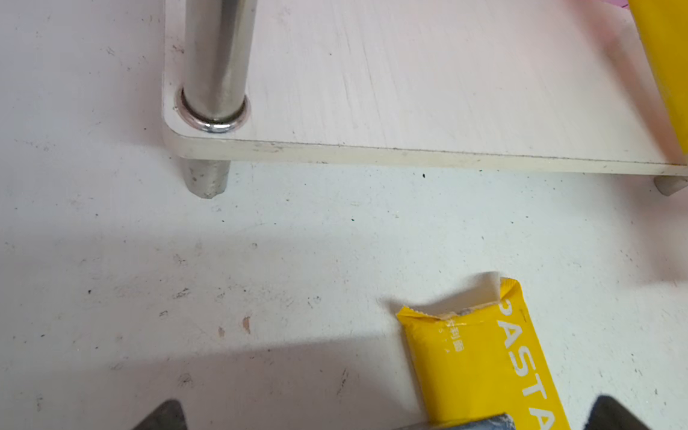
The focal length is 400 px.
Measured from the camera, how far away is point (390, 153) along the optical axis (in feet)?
0.71

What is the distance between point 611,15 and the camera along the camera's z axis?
0.40 meters

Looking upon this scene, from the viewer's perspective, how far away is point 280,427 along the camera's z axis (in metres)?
0.20

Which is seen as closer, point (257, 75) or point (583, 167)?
point (257, 75)

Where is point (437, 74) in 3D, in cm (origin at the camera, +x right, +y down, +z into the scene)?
(6.2, -8.6, 25.4)

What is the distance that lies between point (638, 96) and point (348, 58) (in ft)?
0.93

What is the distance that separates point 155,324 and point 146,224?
0.05 metres

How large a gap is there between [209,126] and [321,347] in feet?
0.40

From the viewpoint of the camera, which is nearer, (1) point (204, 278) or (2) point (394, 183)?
(1) point (204, 278)

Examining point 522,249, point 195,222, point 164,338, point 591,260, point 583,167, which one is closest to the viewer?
point 164,338

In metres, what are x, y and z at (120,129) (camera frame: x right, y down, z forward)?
(-0.125, -0.046, 0.241)

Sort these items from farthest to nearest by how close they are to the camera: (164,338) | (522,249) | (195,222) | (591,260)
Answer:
(591,260) > (522,249) > (195,222) > (164,338)

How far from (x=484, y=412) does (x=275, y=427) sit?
108mm

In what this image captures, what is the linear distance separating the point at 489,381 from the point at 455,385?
0.02 m

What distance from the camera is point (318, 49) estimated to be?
0.23 metres

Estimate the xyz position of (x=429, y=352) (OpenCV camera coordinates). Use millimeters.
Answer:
(49, 72, 228)

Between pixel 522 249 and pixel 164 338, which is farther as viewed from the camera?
pixel 522 249

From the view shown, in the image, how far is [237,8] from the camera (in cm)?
13.8

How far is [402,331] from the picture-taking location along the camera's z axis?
244 mm

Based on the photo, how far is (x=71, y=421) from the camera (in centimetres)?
18.2

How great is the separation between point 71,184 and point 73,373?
0.09 m

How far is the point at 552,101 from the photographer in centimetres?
28.6

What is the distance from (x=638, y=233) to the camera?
1.182 feet
